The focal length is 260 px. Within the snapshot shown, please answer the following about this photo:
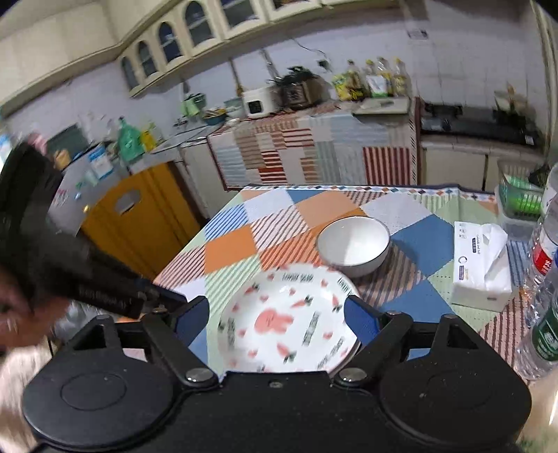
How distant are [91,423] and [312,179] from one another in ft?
5.200

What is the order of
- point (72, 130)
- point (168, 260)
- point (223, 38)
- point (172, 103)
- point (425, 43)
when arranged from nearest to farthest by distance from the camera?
point (168, 260) → point (425, 43) → point (223, 38) → point (72, 130) → point (172, 103)

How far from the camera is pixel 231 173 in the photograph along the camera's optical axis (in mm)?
1830

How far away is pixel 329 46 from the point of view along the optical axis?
1.274 meters

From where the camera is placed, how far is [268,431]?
40mm

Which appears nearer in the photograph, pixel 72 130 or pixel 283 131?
pixel 283 131

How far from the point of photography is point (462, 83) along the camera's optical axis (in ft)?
3.297

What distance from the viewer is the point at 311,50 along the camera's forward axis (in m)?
1.345

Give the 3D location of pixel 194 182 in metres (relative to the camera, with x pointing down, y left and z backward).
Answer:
(-0.502, 0.688, -2.114)

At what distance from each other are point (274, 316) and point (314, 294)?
6.8cm

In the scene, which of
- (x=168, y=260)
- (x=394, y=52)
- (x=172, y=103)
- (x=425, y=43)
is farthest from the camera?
(x=172, y=103)

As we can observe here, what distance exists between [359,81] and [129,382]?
1687 millimetres

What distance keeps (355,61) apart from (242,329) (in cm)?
163.1

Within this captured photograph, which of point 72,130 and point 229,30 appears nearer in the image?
point 229,30

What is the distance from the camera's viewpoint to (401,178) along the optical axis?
48.78 inches

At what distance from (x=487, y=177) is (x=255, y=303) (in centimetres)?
129.0

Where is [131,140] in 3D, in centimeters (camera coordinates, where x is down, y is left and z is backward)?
(-97.8, 140.5, -213.2)

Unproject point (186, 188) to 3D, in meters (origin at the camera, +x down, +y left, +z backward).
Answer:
(-0.177, 0.301, -0.831)

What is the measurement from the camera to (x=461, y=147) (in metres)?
0.948

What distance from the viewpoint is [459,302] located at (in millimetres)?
298

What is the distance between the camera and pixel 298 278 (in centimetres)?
40.5

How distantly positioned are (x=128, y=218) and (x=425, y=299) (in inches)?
31.47

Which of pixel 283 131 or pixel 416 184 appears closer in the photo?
pixel 416 184
